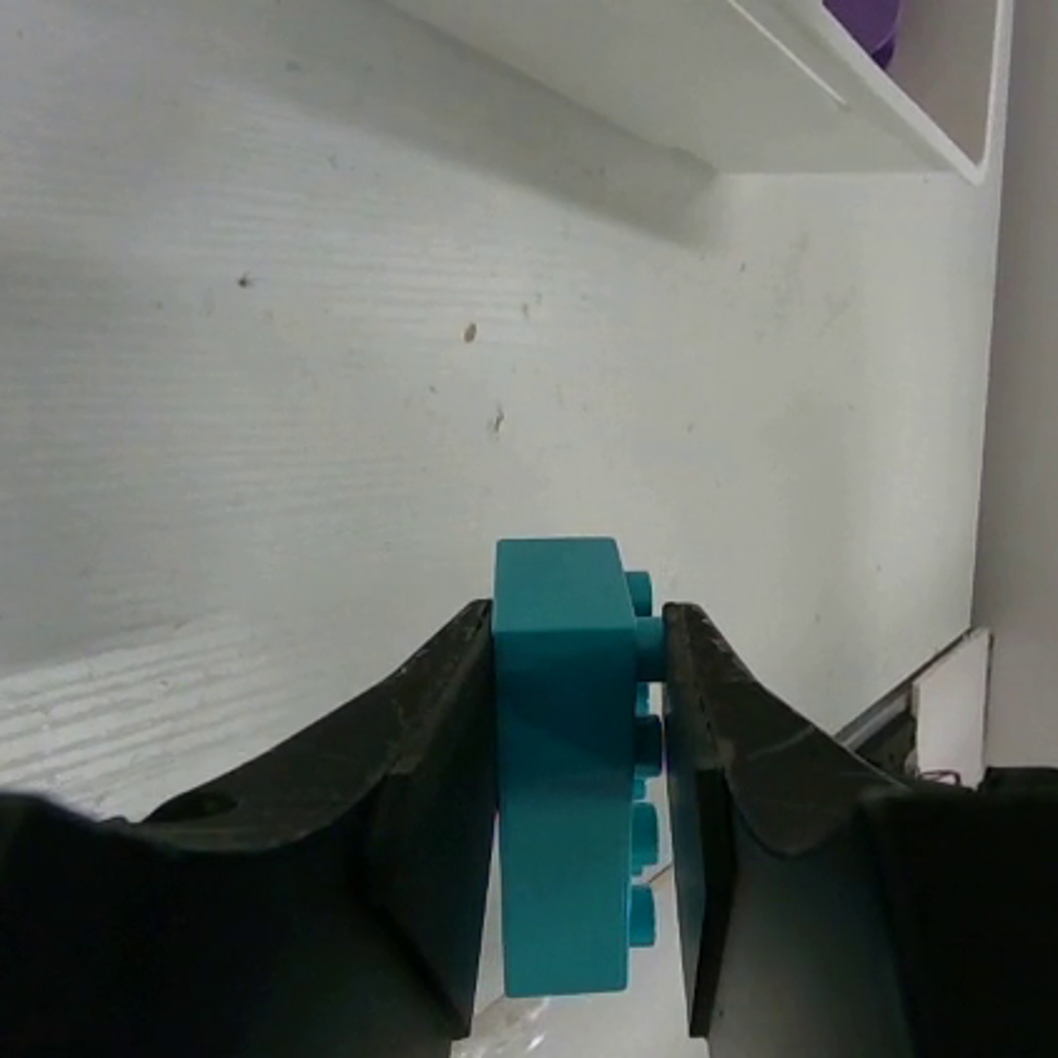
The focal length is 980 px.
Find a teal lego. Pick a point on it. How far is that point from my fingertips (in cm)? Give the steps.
Where the fingertips would meet: at (598, 622), depth ~ 14.9 cm
Teal lego: at (577, 638), depth ~ 13.1 cm
Ahead = object depth - fingertip depth = 13.1 - 14.9 = -1.8 cm
Right of the fingertips ~ -0.2 cm
Down from the fingertips ~ 0.0 cm
Total distance = sqrt(ahead**2 + right**2 + down**2) = sqrt((-1.8)**2 + (-0.2)**2 + 0.0**2) = 1.8 cm
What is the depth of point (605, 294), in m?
0.316
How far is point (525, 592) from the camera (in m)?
0.143
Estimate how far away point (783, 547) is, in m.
0.453
